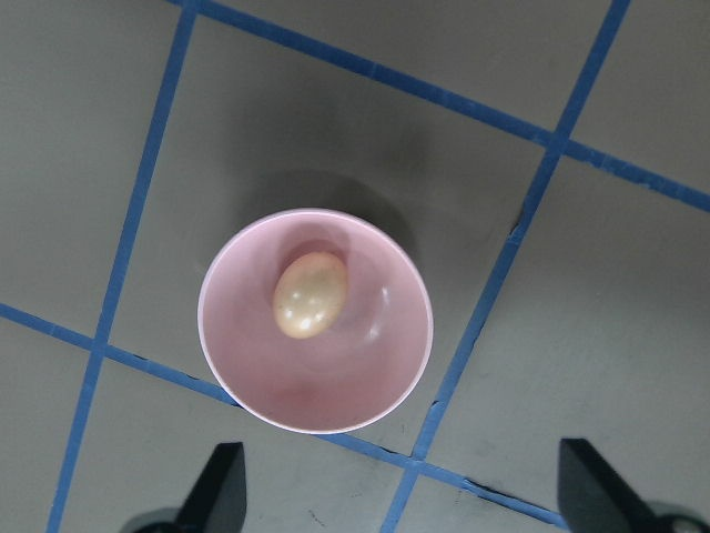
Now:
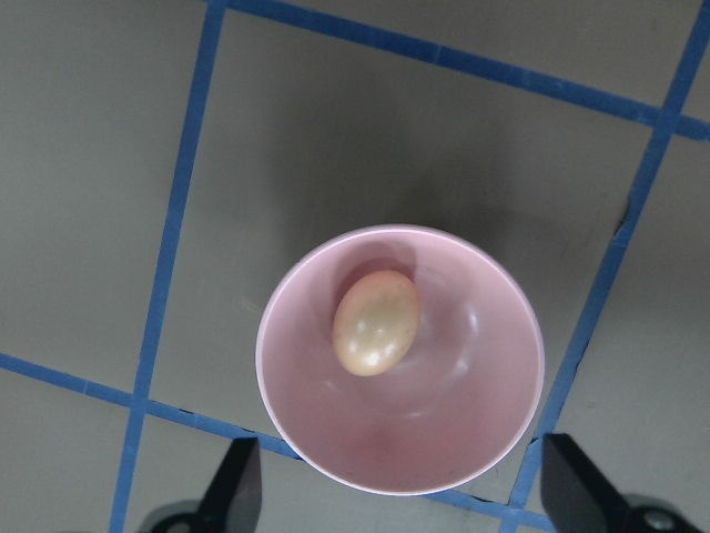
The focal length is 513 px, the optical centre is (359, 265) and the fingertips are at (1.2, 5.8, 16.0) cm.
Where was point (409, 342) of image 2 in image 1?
[336, 313]
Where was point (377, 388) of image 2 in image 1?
[306, 348]
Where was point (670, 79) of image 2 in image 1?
[562, 109]
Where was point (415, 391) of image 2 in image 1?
[338, 354]
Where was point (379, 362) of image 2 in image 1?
[310, 327]
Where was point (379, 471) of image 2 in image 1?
[298, 414]
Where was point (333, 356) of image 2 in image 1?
[272, 320]
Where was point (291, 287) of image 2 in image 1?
[233, 252]
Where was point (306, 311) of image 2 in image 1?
[248, 277]
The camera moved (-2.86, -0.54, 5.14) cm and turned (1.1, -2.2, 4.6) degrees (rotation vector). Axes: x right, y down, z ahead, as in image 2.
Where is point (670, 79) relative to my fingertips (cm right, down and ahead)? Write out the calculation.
Match in image 1: (562, 109)
Lens distortion: small
With the camera's turn undone = (562, 109) rotated by (-1.1, 2.2, -4.6) degrees = (571, 101)
Disparity in x = 571 - 670 = -99 px
Pixels from centre = 571 - 359 = 212 px
Depth = (focal length * move right - pixels from centre * move ahead) / disparity = (513 * (-2.86) - 212 * 5.14) / (-99) = (-1467.18 - 1089.68) / (-99) = -2556.86 / (-99) = 25.8 cm
Right of the camera = (x - centre x) * depth / focal length = (670 - 359) * 25.8 / 513 = 15.6 cm
Down from the camera = (y - centre y) * depth / focal length = (79 - 265) * 25.8 / 513 = -9.4 cm
From the fingertips = (right, down, depth) - fingertips = (15.6, -9.4, 25.8) - (1.2, 5.8, 16.0) = (14.4, -15.2, 9.8) cm
If I closed now, would that point be between the fingertips? no
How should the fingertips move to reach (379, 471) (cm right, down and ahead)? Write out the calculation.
Match in image 1: (298, 414)
Lens distortion: small
With the camera's turn undone = (298, 414) rotated by (-1.1, 2.2, -4.6) degrees = (330, 428)
Disparity in x = 330 - 379 = -49 px
Pixels from centre = 330 - 359 = -29 px
Depth = (focal length * move right - pixels from centre * move ahead) / disparity = (513 * (-2.86) - (-29) * 5.14) / (-49) = (-1467.18 - (-149.06)) / (-49) = -1318.12 / (-49) = 26.9 cm
Right of the camera = (x - centre x) * depth / focal length = (379 - 359) * 26.9 / 513 = 1.0 cm
Down from the camera = (y - centre y) * depth / focal length = (471 - 265) * 26.9 / 513 = 10.8 cm
From the fingertips = (right, down, depth) - fingertips = (1.0, 10.8, 26.9) - (1.2, 5.8, 16.0) = (-0.2, 5.0, 10.9) cm
If I closed now, would that point be between the fingertips? no
